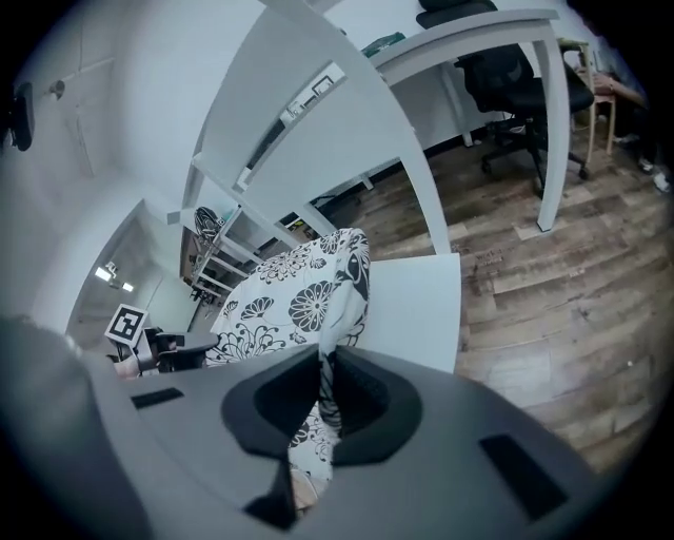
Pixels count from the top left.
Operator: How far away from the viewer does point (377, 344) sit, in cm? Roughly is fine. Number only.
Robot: 23
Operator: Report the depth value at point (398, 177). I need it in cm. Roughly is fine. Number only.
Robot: 114
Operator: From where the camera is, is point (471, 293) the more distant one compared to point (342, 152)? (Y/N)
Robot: Y.
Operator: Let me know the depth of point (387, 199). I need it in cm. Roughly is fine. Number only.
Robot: 110
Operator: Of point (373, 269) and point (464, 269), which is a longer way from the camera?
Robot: point (464, 269)
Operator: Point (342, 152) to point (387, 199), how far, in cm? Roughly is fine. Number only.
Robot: 107
